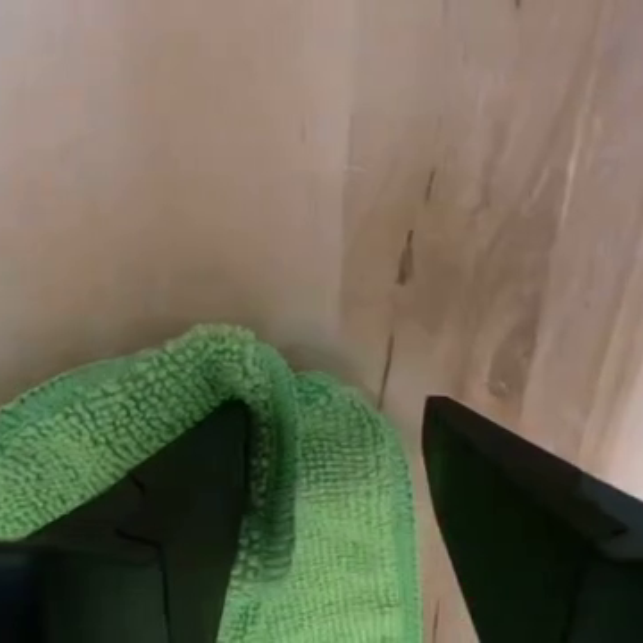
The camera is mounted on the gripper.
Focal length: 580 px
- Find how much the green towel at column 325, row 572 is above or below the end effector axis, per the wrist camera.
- Down 3.1 centimeters
